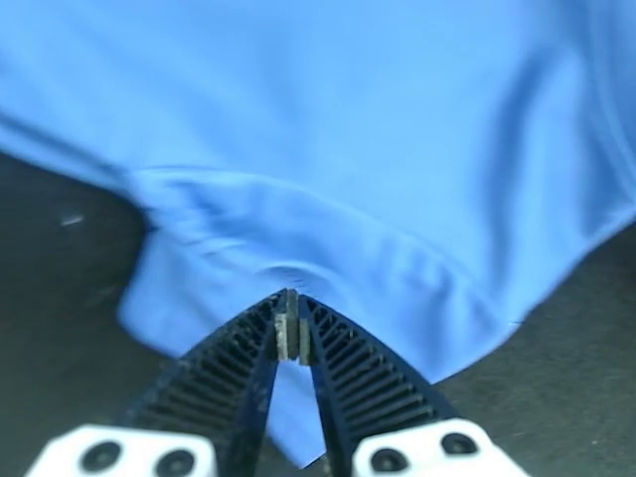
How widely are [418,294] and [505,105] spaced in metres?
0.075

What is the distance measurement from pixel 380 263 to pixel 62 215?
12.0 centimetres

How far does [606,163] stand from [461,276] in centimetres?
6.3

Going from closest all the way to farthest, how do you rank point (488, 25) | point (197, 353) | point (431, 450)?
point (431, 450) → point (197, 353) → point (488, 25)

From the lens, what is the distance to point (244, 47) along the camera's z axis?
0.148m

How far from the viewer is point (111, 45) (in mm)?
149

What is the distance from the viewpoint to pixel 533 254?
0.559ft

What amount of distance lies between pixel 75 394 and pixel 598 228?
0.219 metres

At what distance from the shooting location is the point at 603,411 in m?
0.194

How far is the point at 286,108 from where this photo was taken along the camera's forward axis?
15.4 cm

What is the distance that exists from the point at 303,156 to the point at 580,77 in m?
0.095

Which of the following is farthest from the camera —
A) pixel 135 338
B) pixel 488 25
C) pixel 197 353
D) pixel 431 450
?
pixel 135 338

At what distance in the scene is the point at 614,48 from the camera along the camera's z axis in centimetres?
14.4

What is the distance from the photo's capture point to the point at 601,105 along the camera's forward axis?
15.2 centimetres

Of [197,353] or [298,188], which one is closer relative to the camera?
[197,353]

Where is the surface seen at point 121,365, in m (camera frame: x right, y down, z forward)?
(-0.079, 0.056, 0.188)

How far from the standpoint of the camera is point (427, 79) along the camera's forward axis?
150mm

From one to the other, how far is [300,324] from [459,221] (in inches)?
3.09

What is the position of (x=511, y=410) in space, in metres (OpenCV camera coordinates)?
(0.085, 0.077, 0.194)

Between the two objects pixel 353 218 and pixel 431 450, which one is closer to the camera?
pixel 431 450

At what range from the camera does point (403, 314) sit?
17.9cm

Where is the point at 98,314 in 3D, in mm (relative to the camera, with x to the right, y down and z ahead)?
(-85, 33, 181)

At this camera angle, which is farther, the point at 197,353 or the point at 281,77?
the point at 281,77
